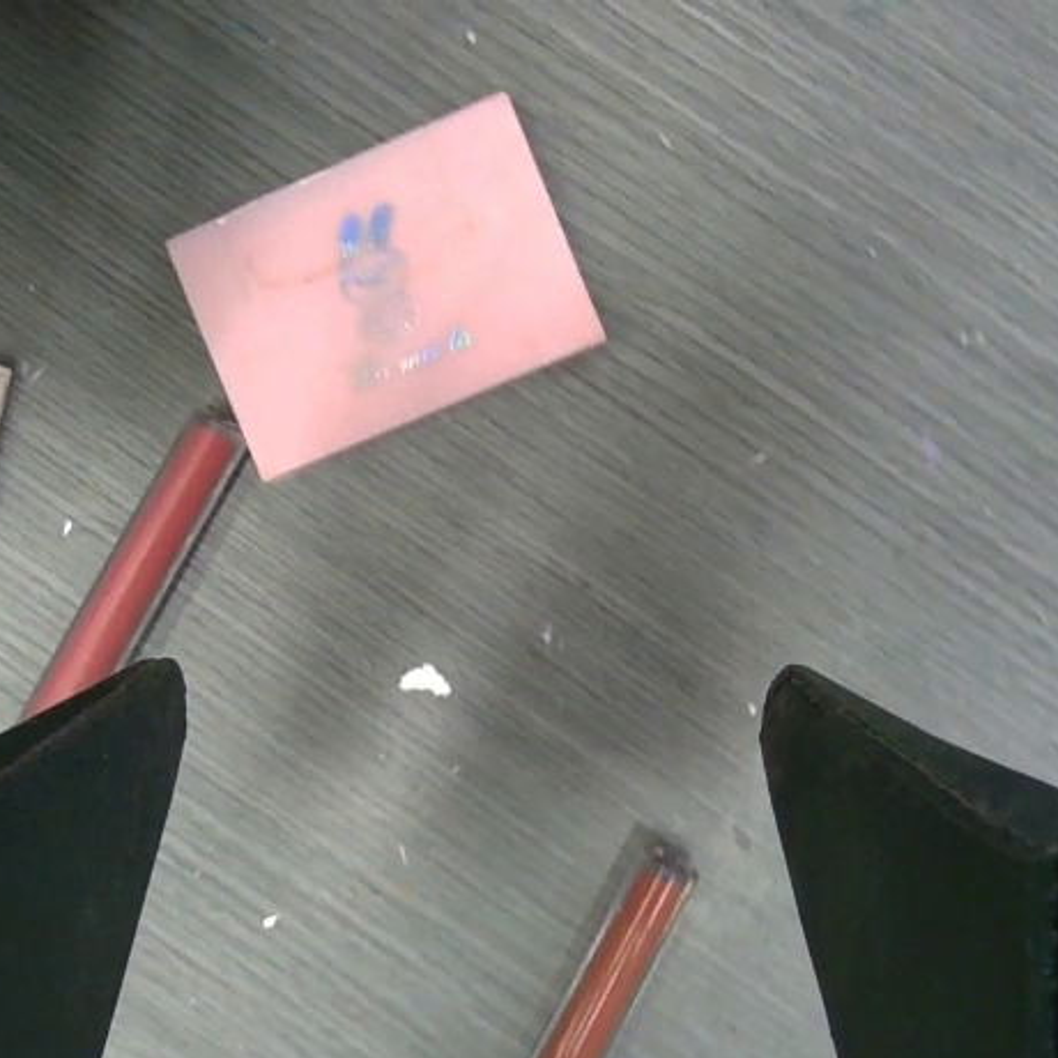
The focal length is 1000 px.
If a bug swapped left and right in a detector, which object would it wrongly call the left one, the red tube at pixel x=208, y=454 or the pink square? the pink square
If the camera rolled a full turn around its lens axis, which side of the image would the red tube be on, left or right? left
Measuring distance in pixels from the image's bottom edge, which of the red tube or the pink square is farther? the pink square
